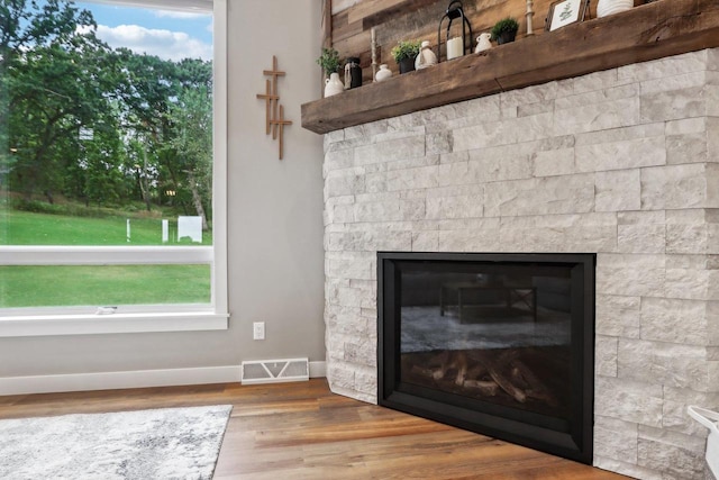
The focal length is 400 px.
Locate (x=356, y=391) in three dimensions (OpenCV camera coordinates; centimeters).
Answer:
(-2, 86, 227)

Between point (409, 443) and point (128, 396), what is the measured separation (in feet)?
5.36

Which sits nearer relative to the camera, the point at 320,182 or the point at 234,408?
the point at 234,408

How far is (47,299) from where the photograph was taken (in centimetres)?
247

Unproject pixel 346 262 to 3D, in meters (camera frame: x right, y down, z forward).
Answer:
(-0.08, 0.13, 2.33)

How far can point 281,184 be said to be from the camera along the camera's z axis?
8.53 feet

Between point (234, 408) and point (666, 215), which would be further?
point (234, 408)

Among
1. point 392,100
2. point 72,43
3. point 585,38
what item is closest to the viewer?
point 585,38

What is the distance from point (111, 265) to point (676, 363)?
9.60 feet

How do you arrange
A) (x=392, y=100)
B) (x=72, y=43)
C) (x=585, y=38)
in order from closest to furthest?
(x=585, y=38) < (x=392, y=100) < (x=72, y=43)

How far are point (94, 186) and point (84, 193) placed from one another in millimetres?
76

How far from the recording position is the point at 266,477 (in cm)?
152

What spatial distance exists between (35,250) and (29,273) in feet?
0.50

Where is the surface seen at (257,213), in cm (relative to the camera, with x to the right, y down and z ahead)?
(-65, -17, 257)

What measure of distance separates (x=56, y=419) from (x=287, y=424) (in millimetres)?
1140

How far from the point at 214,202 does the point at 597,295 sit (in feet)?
7.03

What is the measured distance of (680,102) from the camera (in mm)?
1417

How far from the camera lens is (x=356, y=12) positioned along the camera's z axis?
229cm

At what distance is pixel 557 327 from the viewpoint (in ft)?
5.75

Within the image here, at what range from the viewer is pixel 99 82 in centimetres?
253

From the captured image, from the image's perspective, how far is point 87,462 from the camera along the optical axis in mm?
1603

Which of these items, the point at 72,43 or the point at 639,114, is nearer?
the point at 639,114

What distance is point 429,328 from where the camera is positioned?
6.95 feet
